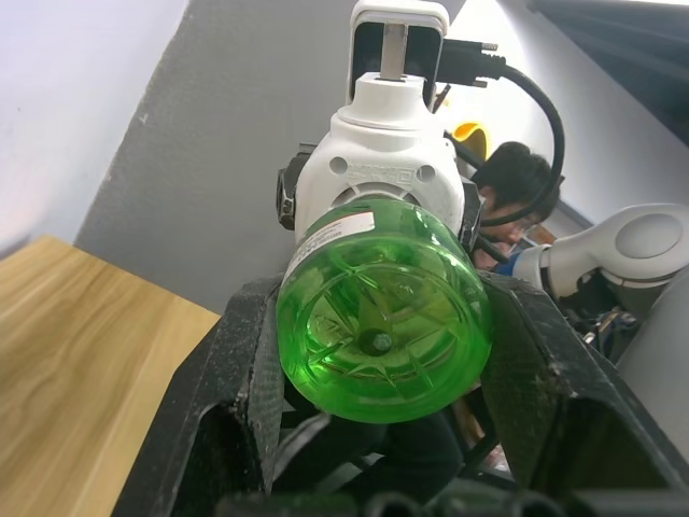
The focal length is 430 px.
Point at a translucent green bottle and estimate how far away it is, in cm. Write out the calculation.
Pixel: (383, 311)
Edge pixels: (278, 322), (486, 298)
Span in pixels = sqrt((486 - 278)^2 + (322 - 298)^2) = 209 px
True span ≈ 4.1 cm
Depth = focal length * true span / span in pixels = 430 * 4.1 / 209 = 8.4 cm
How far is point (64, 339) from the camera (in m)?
0.43
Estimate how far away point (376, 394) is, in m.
0.09
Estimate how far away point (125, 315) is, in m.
0.52
